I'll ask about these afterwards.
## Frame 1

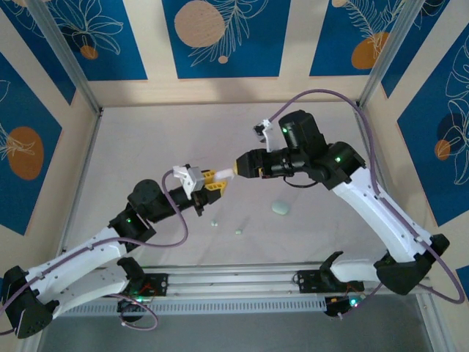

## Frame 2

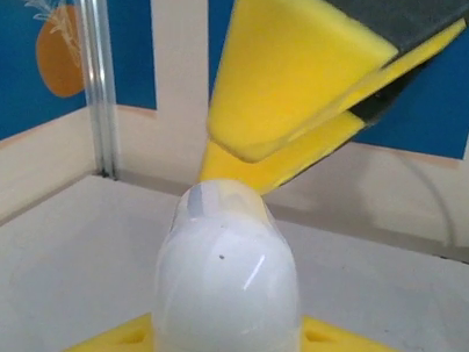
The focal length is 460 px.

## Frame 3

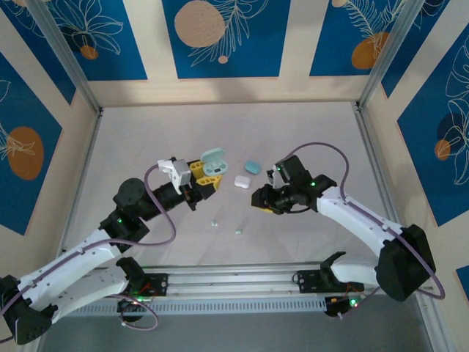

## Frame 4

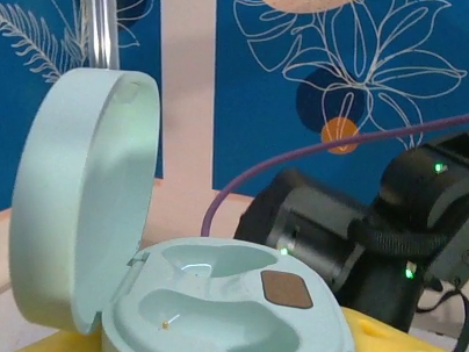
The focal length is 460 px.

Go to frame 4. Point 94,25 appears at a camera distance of 838 mm.
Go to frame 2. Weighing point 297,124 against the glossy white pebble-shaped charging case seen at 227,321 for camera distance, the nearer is the glossy white pebble-shaped charging case seen at 227,321.
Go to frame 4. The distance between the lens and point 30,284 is 56 mm.
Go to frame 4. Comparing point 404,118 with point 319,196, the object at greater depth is point 404,118.
